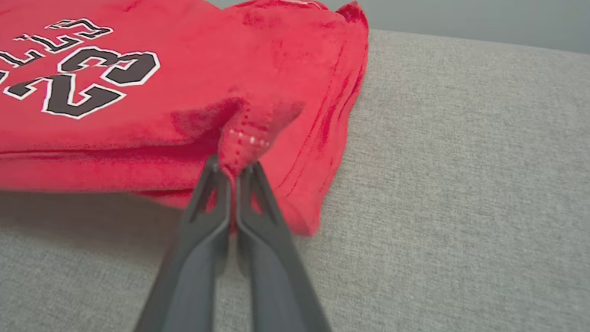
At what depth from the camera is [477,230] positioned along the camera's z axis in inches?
8.04

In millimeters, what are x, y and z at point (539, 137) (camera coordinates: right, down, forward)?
(143, -18, 249)

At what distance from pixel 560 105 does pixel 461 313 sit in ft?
0.557

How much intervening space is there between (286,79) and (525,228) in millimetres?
155

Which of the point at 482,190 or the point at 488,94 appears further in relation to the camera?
the point at 488,94

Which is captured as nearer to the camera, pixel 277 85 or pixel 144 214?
pixel 144 214

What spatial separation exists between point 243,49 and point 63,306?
21.4cm

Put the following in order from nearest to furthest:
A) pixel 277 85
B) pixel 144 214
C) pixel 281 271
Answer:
pixel 281 271 → pixel 144 214 → pixel 277 85

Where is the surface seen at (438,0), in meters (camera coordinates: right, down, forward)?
(0.179, -0.209, 0.492)

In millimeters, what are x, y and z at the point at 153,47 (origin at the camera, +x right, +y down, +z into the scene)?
(-113, -96, 281)

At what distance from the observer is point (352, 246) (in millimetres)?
193

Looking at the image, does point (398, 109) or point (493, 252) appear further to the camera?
point (398, 109)

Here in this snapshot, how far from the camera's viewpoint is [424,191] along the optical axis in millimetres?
216

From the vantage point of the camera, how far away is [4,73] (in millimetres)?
235

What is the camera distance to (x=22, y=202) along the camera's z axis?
18.9cm

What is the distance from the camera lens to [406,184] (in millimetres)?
218

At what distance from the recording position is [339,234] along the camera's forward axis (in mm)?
196

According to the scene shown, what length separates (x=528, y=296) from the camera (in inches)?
7.38

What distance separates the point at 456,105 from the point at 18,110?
0.919 feet

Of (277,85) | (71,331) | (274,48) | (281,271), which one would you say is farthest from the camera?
(274,48)

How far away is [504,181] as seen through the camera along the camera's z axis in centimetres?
22.5

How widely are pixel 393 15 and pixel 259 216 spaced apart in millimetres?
506

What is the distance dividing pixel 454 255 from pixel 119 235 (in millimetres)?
163
